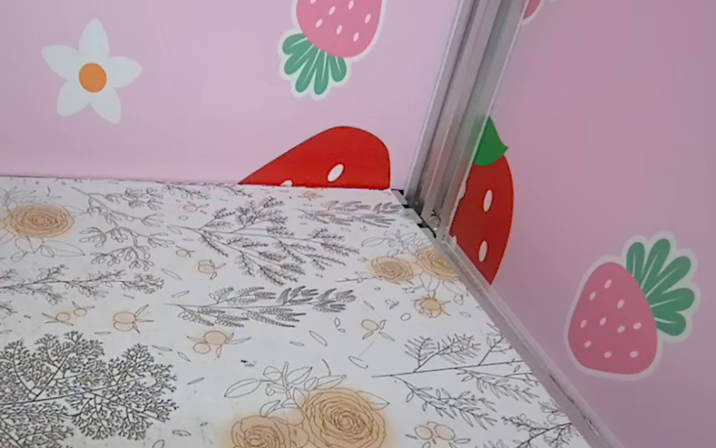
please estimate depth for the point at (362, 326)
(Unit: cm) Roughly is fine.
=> It's roughly 35 cm from the lens.
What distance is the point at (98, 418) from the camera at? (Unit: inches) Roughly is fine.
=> Maybe 10 in.
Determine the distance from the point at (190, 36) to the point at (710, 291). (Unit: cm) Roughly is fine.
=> Straight line: 34 cm.
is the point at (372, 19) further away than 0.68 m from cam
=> no
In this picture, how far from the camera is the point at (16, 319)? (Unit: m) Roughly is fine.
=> It's about 0.28 m away.
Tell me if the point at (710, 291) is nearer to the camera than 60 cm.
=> yes
